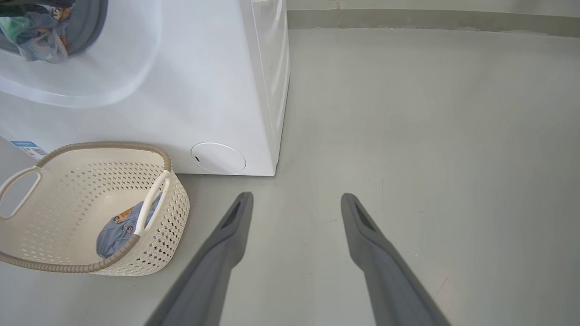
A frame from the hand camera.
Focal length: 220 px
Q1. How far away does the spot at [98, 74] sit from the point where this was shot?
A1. I'd say 31.5 cm.

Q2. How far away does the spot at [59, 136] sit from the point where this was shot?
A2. I'd say 41.5 cm.

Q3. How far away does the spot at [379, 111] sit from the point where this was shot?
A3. I'd say 59.8 cm.

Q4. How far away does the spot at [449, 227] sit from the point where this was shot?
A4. I'd say 41.2 cm.

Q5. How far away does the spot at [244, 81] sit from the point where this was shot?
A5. I'd say 29.0 cm.

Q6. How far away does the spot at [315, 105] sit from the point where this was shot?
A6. I'd say 62.6 cm.

